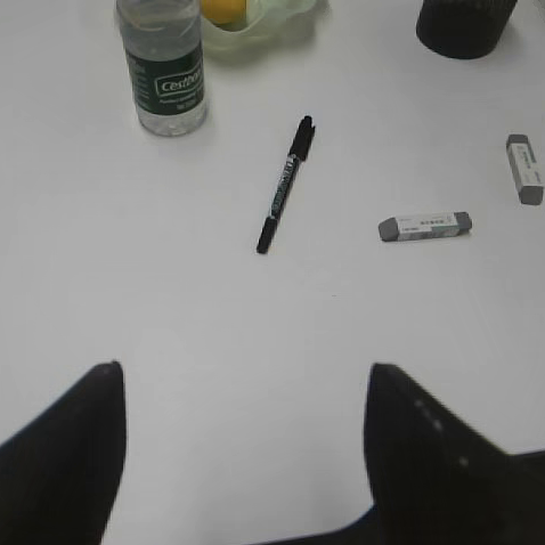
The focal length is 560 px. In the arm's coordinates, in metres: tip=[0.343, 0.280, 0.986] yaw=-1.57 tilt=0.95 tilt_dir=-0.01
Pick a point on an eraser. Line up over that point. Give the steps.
Eraser: at (529, 185)
Going straight down, the gripper lands at: (225, 538)
Offset right in the image ≈ 0.226 m
Offset up in the image ≈ 0.244 m
Image right, in the arm's axes = (cos(yaw), sin(yaw)) = (cos(-1.57), sin(-1.57)) = (0.001, -1.000)
Image up, in the arm's axes = (-sin(yaw), cos(yaw)) = (1.000, 0.001)
Move = offset right × image right + offset up × image up = 0.226 × (0.001, -1.000) + 0.244 × (1.000, 0.001) = (0.244, -0.226) m
New position = tip + move = (0.343, 0.280) + (0.244, -0.226) = (0.587, 0.054) m
Distance to move = √(0.244² + (-0.226)²) = 0.333 m
Already lined up (within 0.02 m)? 0.333 ≥ 0.02, so no
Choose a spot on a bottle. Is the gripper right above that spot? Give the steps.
Bottle: at (161, 29)
Going straight down, the gripper lands at: (225, 538)
Offset right in the image ≈ -0.052 m
Offset up in the image ≈ 0.302 m
Image right, in the arm's axes = (cos(yaw), sin(yaw)) = (cos(-1.57), sin(-1.57)) = (0.001, -1.000)
Image up, in the arm's axes = (-sin(yaw), cos(yaw)) = (1.000, 0.001)
Move = offset right × image right + offset up × image up = -0.052 × (0.001, -1.000) + 0.302 × (1.000, 0.001) = (0.302, 0.052) m
New position = tip + move = (0.343, 0.280) + (0.302, 0.052) = (0.645, 0.332) m
Distance to move = √(0.302² + 0.052²) = 0.306 m
Lined up (within 0.02 m)? 0.306 ≥ 0.02, so no
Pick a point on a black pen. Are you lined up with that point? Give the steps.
Black pen: at (306, 131)
Going straight down, the gripper lands at: (225, 538)
Offset right in the image ≈ 0.060 m
Offset up in the image ≈ 0.300 m
Image right, in the arm's axes = (cos(yaw), sin(yaw)) = (cos(-1.57), sin(-1.57)) = (0.001, -1.000)
Image up, in the arm's axes = (-sin(yaw), cos(yaw)) = (1.000, 0.001)
Move = offset right × image right + offset up × image up = 0.060 × (0.001, -1.000) + 0.300 × (1.000, 0.001) = (0.300, -0.060) m
New position = tip + move = (0.343, 0.280) + (0.300, -0.060) = (0.643, 0.220) m
Distance to move = √(0.300² + (-0.060)²) = 0.306 m
Lined up (within 0.02 m)? 0.306 ≥ 0.02, so no
